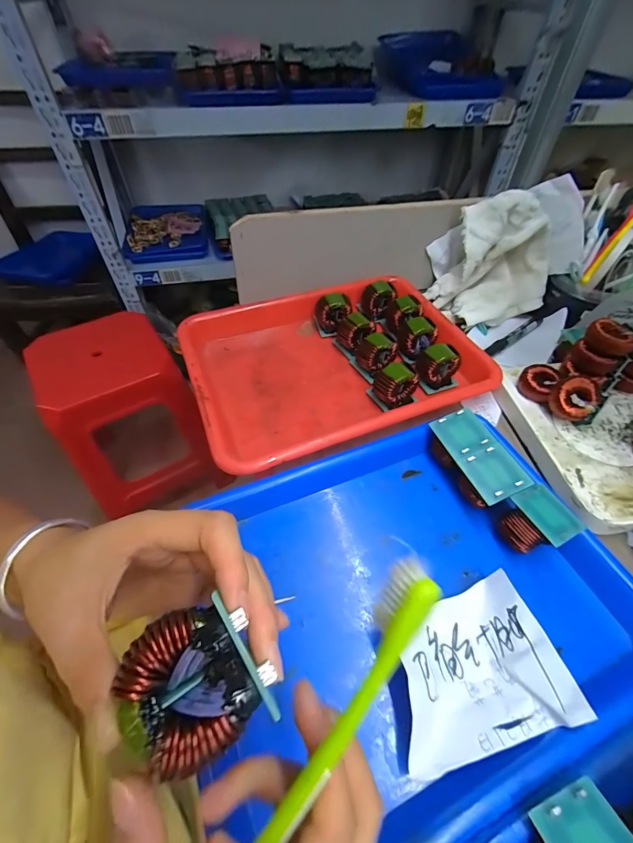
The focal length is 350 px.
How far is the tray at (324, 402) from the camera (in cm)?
43.3
